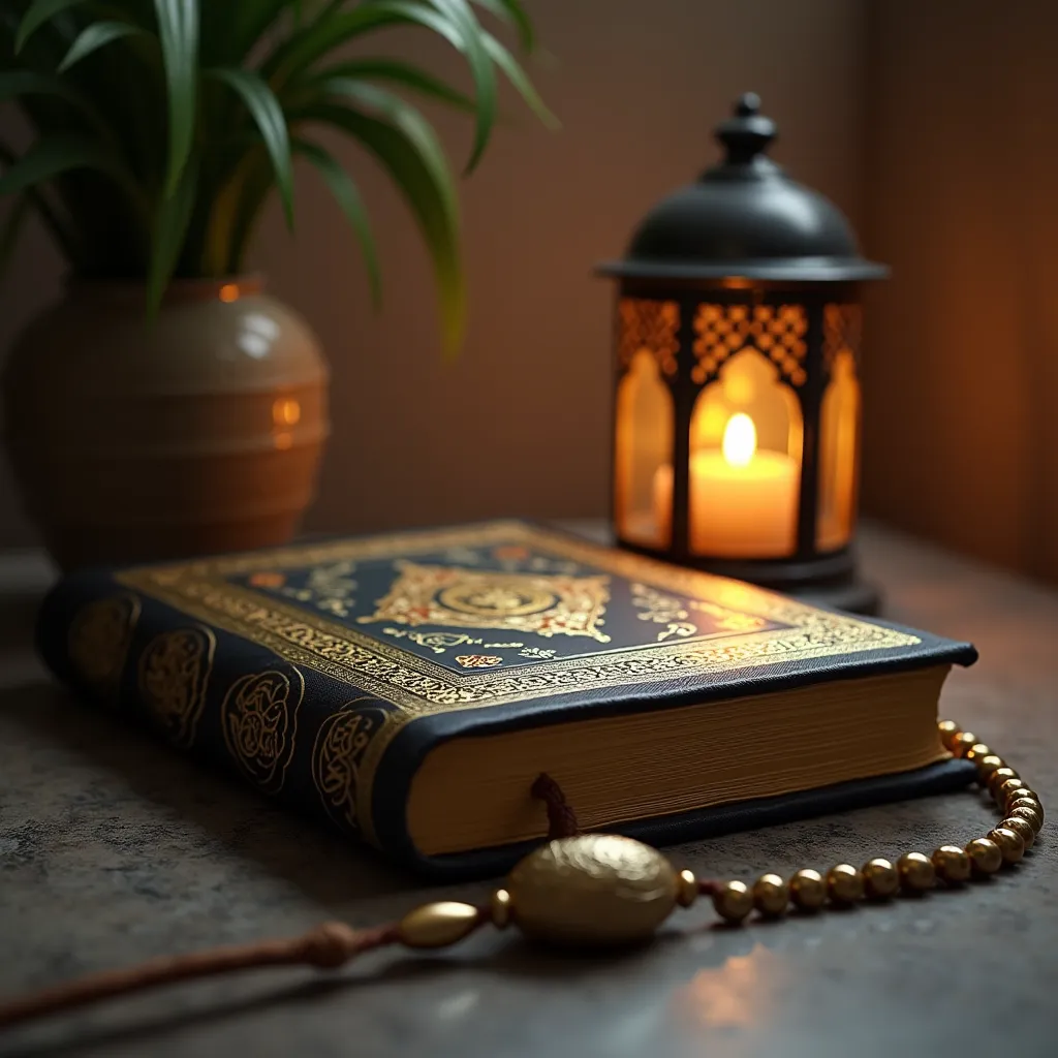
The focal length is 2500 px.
Operator: Which sits in front relative to the camera, the lit candle @ (737, 497) or the large gold oval bead @ (591, 891)?
Robot: The large gold oval bead
Operator: Determine whether the lantern @ (743, 377) or the quran book @ (508, 686) is closer to the camera.
Robot: The quran book
Operator: Judging by the image, how wide do you think the lit candle @ (737, 497) is?
Robot: 5.1 centimeters
Operator: Can you estimate how long the large gold oval bead @ (591, 891) is?
Robot: 4.3 centimeters
Operator: How long is the quran book @ (508, 686), as best you can tell?
Robot: 28.2 centimeters
